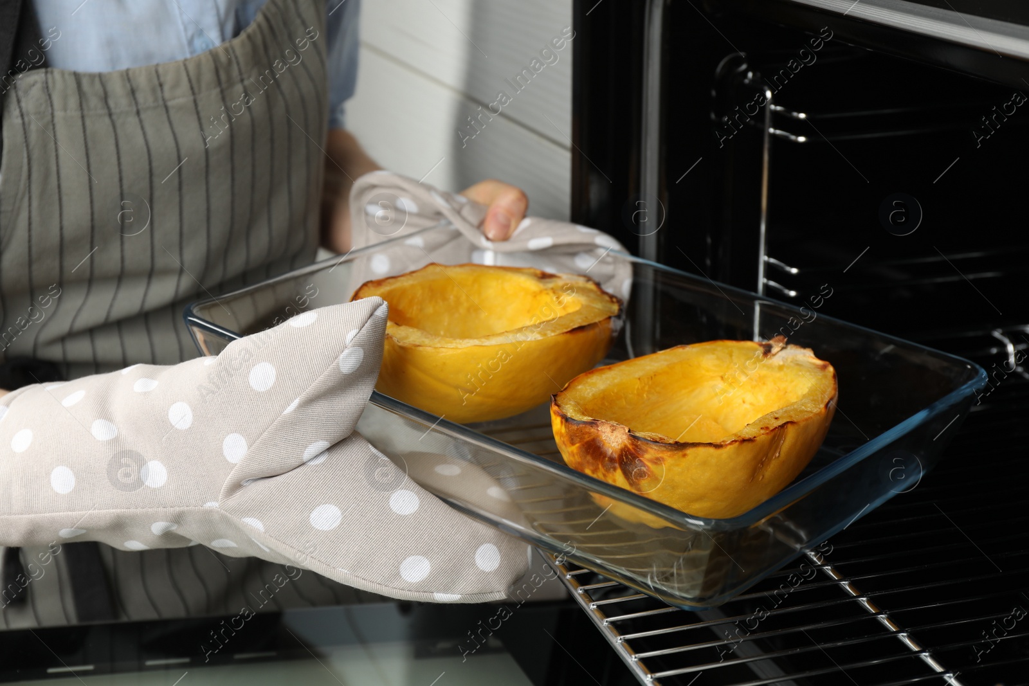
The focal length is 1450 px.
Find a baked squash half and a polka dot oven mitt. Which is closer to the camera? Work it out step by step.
Baked squash half: at (699, 423), depth ≈ 68.7 cm
Polka dot oven mitt: at (465, 238), depth ≈ 89.1 cm
Comparison: 68.7 < 89.1
Answer: baked squash half
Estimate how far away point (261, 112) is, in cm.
94.5
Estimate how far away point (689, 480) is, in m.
0.59
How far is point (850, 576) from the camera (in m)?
0.64
